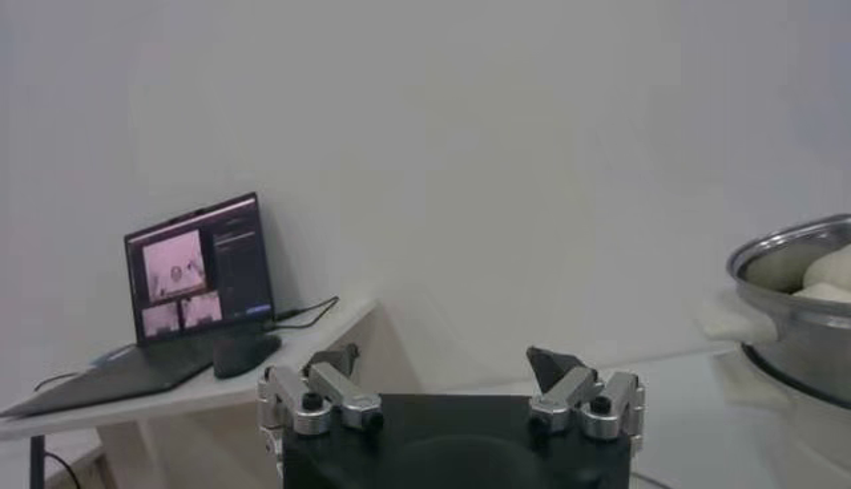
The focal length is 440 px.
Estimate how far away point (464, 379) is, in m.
0.805
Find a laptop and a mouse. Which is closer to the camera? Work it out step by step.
Laptop: pixel (196, 257), depth ≈ 89.2 cm
Mouse: pixel (241, 352), depth ≈ 58.4 cm
Compare the depths: 58.4 < 89.2
Answer: mouse
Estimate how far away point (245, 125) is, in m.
0.858
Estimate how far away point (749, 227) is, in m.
0.644
